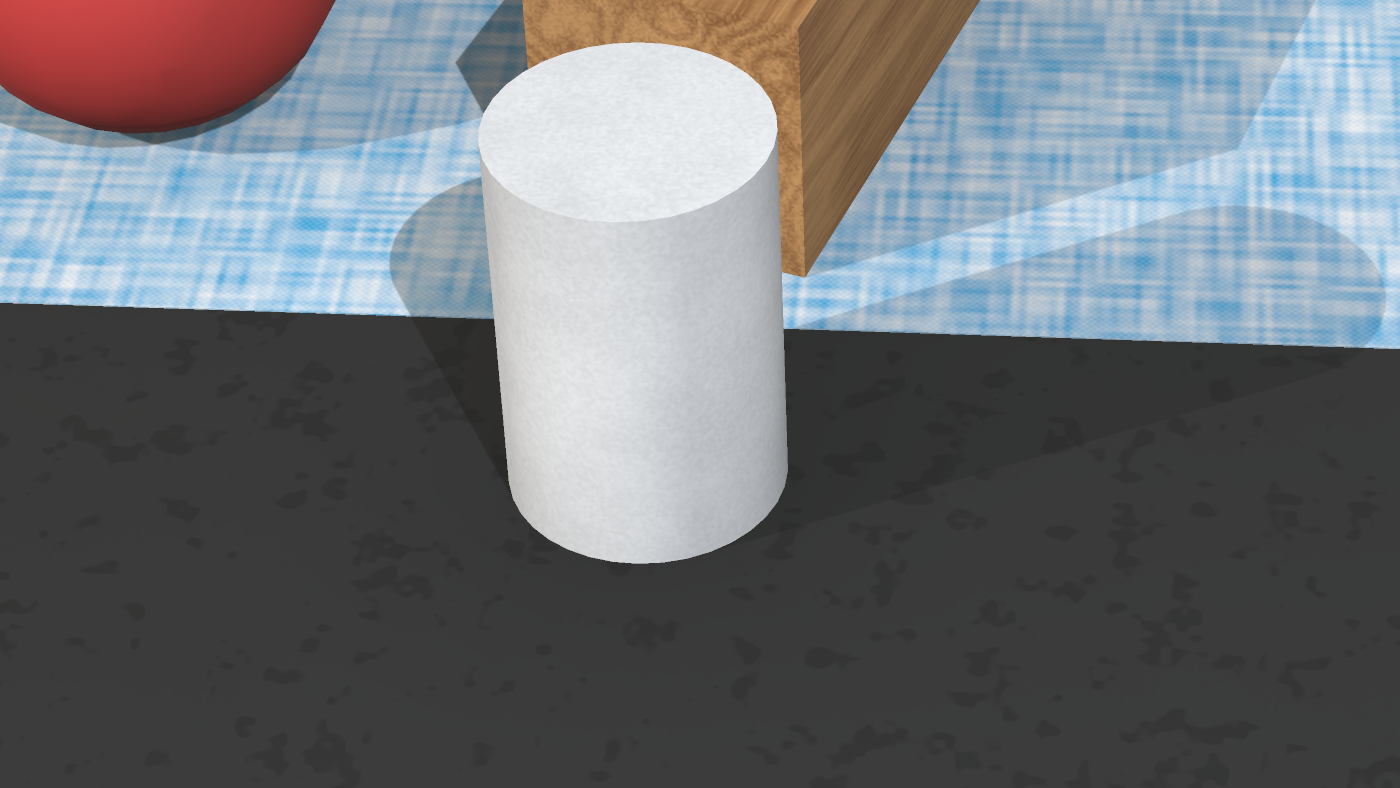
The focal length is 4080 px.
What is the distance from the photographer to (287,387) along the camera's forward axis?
0.578 meters

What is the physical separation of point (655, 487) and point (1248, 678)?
81 millimetres

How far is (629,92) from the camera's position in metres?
0.530

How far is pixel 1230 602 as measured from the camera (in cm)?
53.7

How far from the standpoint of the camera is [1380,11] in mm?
637

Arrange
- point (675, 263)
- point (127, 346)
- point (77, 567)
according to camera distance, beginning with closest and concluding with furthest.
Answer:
point (675, 263) < point (77, 567) < point (127, 346)

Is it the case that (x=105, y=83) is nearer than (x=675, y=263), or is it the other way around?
(x=675, y=263)

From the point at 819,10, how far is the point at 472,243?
6.7 centimetres

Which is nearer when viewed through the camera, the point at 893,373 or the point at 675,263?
the point at 675,263

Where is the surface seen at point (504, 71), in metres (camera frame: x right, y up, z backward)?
(-0.030, 0.050, -0.633)

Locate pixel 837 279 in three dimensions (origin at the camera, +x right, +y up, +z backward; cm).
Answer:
(2.0, 1.7, -59.1)

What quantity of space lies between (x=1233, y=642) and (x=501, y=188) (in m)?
0.112

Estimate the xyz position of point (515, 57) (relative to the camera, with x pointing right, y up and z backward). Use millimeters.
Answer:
(-29, 52, -636)

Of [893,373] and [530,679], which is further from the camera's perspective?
[893,373]

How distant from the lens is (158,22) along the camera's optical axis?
0.589m

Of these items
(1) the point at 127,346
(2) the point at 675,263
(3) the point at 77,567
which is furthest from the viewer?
(1) the point at 127,346

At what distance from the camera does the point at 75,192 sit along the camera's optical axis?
0.614 m

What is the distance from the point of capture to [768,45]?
0.567 metres

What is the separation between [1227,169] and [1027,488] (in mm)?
77

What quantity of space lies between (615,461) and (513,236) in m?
0.035

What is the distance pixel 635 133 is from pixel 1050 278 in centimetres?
9.0

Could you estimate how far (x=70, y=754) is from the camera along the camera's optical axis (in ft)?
1.717

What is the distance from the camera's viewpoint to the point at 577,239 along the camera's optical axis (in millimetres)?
512
